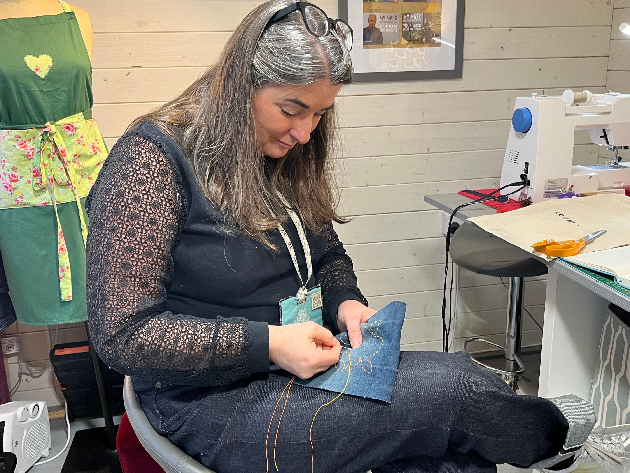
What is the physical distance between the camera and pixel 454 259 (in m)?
2.03

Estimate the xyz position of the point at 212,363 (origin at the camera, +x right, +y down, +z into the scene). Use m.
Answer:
(-0.17, 0.21, 1.03)

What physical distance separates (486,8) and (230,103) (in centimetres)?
170

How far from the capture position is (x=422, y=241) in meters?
2.67

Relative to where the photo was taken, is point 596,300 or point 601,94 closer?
point 596,300

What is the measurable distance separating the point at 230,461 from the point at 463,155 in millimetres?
1909

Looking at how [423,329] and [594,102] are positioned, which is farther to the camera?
[423,329]

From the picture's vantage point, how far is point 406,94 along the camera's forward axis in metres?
2.48

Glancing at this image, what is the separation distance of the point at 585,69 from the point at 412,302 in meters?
1.26

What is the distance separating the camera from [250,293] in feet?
3.89

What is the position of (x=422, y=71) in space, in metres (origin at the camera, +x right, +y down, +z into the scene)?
(0.44, -0.67, 2.46)

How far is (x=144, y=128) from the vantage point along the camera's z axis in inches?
44.0

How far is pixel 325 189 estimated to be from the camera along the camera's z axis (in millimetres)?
1413

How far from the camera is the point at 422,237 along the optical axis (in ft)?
8.73

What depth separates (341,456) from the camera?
40.0 inches

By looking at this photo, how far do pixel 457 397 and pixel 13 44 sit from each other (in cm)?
158

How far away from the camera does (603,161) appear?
9.02 feet

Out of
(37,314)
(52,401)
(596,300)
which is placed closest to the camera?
(596,300)

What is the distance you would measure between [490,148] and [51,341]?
1.99 metres

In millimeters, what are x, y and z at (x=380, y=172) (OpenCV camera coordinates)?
(276, -269, 2545)

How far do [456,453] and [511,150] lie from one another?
4.01 ft

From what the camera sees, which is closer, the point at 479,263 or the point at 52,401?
the point at 479,263

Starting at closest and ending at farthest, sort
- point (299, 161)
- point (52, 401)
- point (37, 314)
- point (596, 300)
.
point (299, 161), point (596, 300), point (37, 314), point (52, 401)
